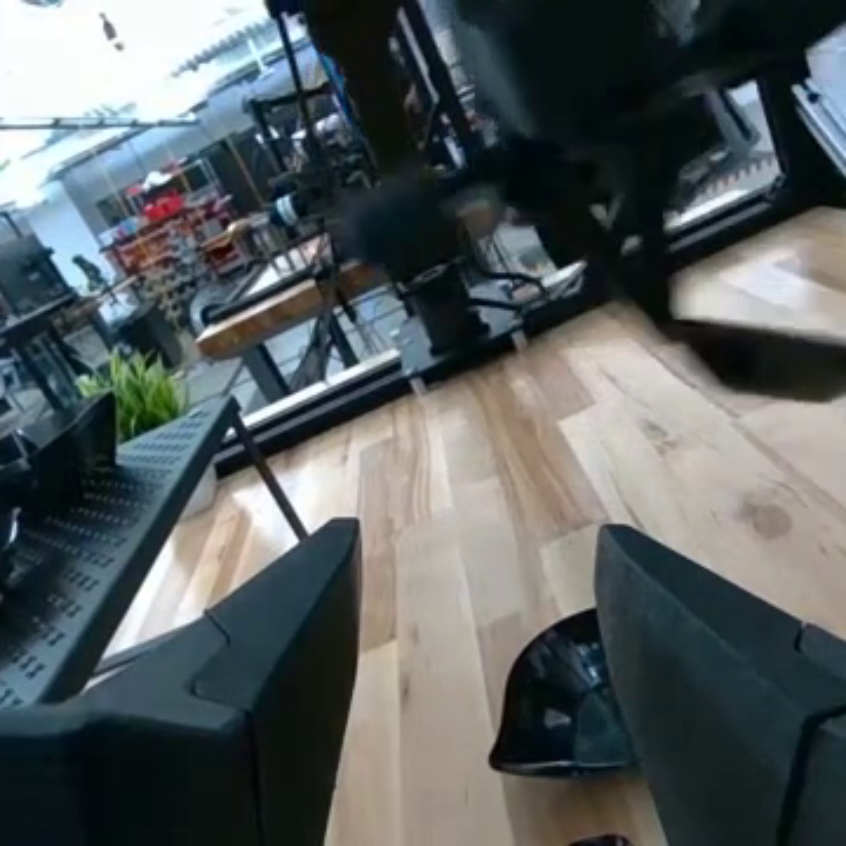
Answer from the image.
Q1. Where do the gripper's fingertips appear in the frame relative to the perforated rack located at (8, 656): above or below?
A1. above

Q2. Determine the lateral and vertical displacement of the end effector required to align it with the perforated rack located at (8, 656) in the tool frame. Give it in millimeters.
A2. left: 174; down: 130

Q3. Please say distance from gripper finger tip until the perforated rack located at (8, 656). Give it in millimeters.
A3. 266

